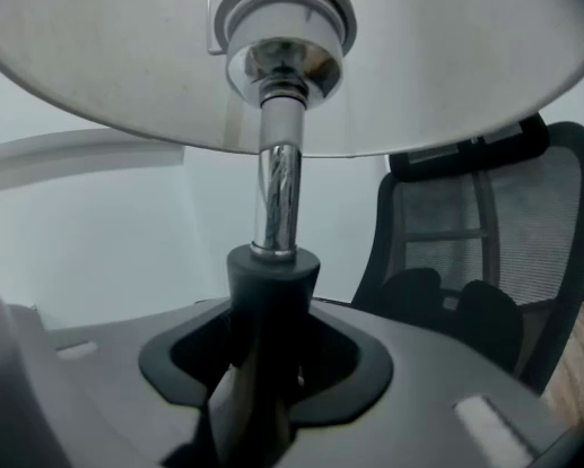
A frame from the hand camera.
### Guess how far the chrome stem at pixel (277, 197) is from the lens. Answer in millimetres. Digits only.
71

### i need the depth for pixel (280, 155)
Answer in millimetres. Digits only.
68

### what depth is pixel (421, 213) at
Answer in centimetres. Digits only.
34.3

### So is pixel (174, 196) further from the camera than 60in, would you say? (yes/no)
no

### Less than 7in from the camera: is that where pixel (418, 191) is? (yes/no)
no

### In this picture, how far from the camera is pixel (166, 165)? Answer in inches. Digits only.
28.5

